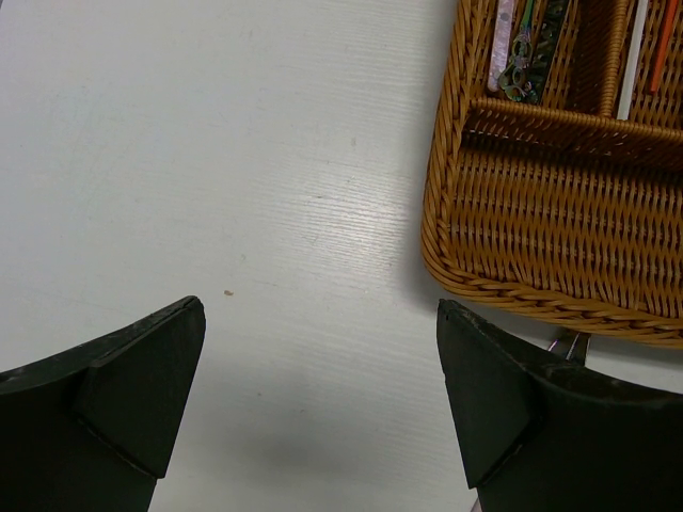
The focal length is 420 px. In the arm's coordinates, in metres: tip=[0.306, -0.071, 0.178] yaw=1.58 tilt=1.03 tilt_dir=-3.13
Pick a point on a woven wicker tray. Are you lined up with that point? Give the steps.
Woven wicker tray: pixel (553, 223)
Where the gripper would land if lowered straight down: (328, 315)
Error right in the image ~ 0.166 m
Error up in the image ~ 0.067 m
Image right, in the arm's axes = (cos(yaw), sin(yaw)) = (cos(1.58), sin(1.58)) = (-0.009, 1.000)
Image up, in the arm's axes = (-sin(yaw), cos(yaw)) = (-1.000, -0.009)
Move = error right * image right + error up * image up = 0.166 * (-0.009, 1.000) + 0.067 * (-1.000, -0.009) = (-0.068, 0.165) m
Goal = tip + move = (0.306, -0.071) + (-0.068, 0.165) = (0.238, 0.094) m
Distance to move = sqrt((-0.068)**2 + 0.165**2) = 0.178 m
Lined up (within 0.02 m)? 0.178 >= 0.02, so no
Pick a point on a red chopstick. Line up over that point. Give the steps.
Red chopstick: pixel (663, 45)
Where the gripper would land if lowered straight down: (328, 315)
Error right in the image ~ 0.252 m
Error up in the image ~ 0.204 m
Image right, in the arm's axes = (cos(yaw), sin(yaw)) = (cos(1.58), sin(1.58)) = (-0.009, 1.000)
Image up, in the arm's axes = (-sin(yaw), cos(yaw)) = (-1.000, -0.009)
Move = error right * image right + error up * image up = 0.252 * (-0.009, 1.000) + 0.204 * (-1.000, -0.009) = (-0.206, 0.250) m
Goal = tip + move = (0.306, -0.071) + (-0.206, 0.250) = (0.100, 0.179) m
Distance to move = sqrt((-0.206)**2 + 0.250**2) = 0.324 m
Lined up before moving (within 0.02 m)? 0.324 >= 0.02, so no
